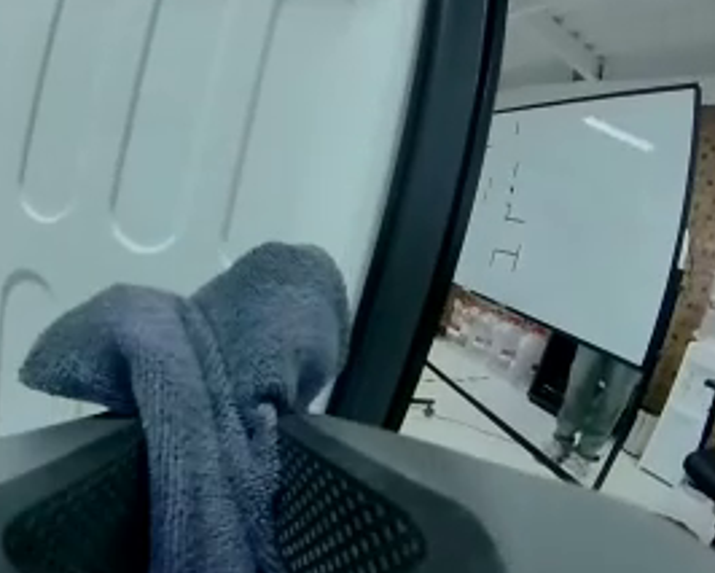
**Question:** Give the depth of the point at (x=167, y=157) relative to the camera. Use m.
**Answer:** 0.17 m

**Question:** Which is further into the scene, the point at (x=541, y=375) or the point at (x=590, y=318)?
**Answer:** The point at (x=541, y=375)

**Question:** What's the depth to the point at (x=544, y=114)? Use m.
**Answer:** 1.74 m

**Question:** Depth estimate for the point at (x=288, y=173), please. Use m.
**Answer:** 0.18 m

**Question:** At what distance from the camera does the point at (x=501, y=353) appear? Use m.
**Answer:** 3.81 m

